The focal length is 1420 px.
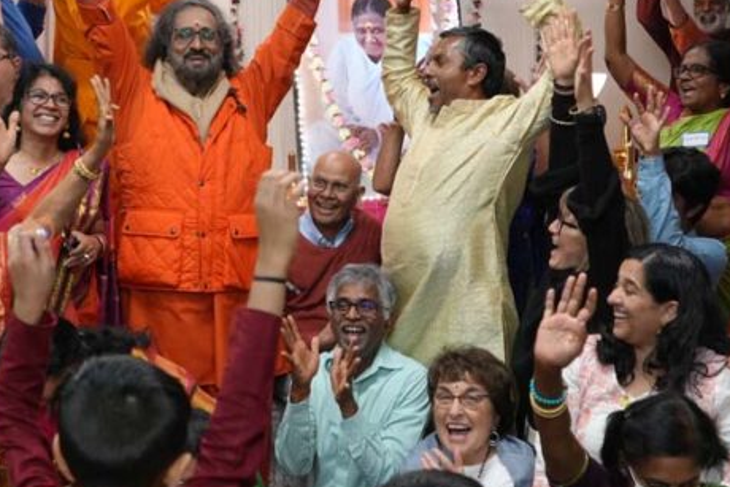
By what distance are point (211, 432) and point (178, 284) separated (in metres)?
1.84

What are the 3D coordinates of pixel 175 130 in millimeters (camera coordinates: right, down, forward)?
(-517, -307, 3840)

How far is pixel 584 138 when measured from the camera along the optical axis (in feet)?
12.0

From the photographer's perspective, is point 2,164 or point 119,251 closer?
point 2,164

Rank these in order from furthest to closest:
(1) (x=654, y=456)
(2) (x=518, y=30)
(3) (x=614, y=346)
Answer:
1. (2) (x=518, y=30)
2. (3) (x=614, y=346)
3. (1) (x=654, y=456)

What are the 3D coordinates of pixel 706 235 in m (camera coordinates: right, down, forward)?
(1.05, -0.03, 4.48)

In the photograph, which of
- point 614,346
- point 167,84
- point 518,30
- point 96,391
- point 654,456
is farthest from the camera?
point 518,30

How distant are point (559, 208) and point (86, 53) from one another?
4.81 ft

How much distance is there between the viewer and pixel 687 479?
268 centimetres

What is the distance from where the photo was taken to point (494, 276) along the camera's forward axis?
3.93 m

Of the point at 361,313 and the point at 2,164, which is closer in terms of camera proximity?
the point at 2,164

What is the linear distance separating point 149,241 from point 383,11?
9.56 feet

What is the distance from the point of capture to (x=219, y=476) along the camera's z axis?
196 centimetres

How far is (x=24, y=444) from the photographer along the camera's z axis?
2059mm

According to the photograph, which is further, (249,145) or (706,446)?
(249,145)

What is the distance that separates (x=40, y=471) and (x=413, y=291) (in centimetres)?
198

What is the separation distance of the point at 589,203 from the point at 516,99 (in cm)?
47

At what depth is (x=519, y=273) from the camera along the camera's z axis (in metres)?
4.43

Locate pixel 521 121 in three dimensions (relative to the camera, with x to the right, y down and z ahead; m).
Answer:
(0.43, -0.34, 3.92)

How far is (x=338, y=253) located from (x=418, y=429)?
38.5 inches

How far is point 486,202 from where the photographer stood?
3929 millimetres

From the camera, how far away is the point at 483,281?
3920 mm

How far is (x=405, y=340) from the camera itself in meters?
3.92
